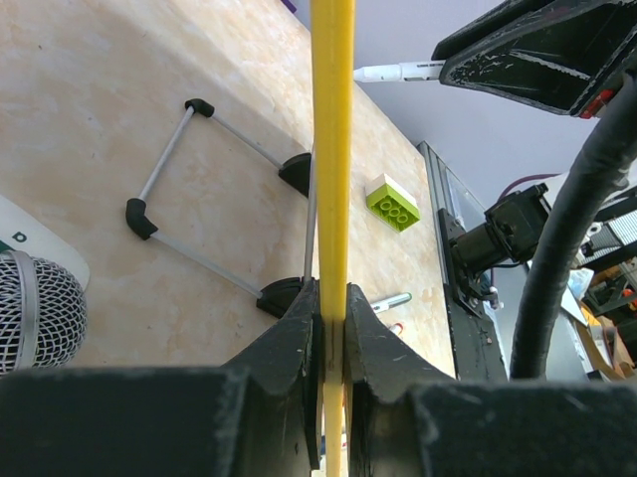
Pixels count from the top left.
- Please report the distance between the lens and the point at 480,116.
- around 0.804 meters
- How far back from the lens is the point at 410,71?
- around 0.238 meters
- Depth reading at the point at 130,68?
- around 0.322 meters
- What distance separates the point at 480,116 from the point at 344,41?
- around 0.819 meters
